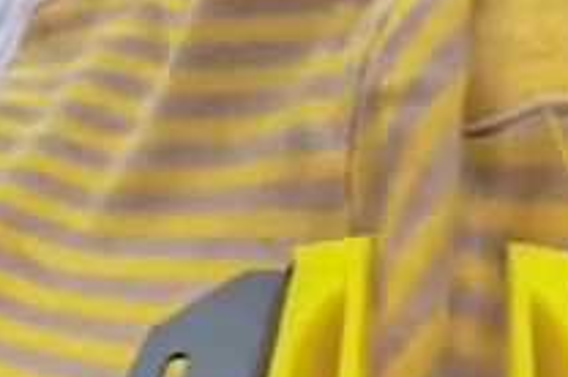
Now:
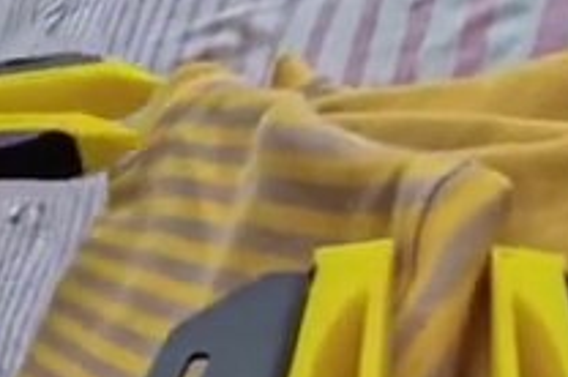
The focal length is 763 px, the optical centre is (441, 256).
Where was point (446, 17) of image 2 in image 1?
out of view
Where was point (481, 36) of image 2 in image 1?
out of view
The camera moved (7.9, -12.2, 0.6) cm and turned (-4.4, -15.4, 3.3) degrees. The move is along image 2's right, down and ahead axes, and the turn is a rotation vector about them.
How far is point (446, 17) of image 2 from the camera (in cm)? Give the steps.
In image 1: out of view, so can't triangulate
Depth by eye ≈ 36.0 cm
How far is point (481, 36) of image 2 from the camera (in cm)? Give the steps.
In image 1: out of view, so can't triangulate
Depth by eye ≈ 33.8 cm
